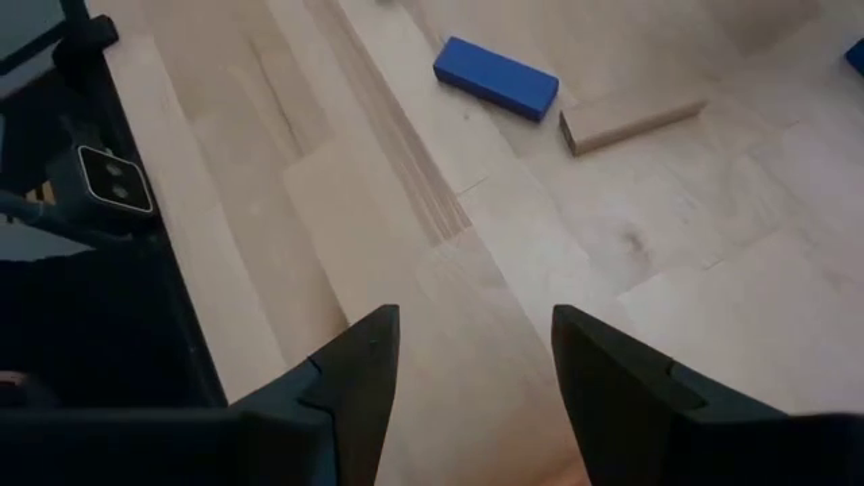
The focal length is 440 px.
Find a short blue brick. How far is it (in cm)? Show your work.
Position in the image: (475, 69)
Opposite edges: (440, 54), (551, 102)
Span in pixels = sqrt((551 - 440)^2 + (102 - 54)^2) = 121 px
Actual span: about 7.7 cm
Depth = focal length * actual span / span in pixels = 440 * 7.7 / 121 = 28.0 cm
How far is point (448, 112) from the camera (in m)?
0.282
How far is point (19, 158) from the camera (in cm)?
34.9
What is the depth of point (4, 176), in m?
0.347
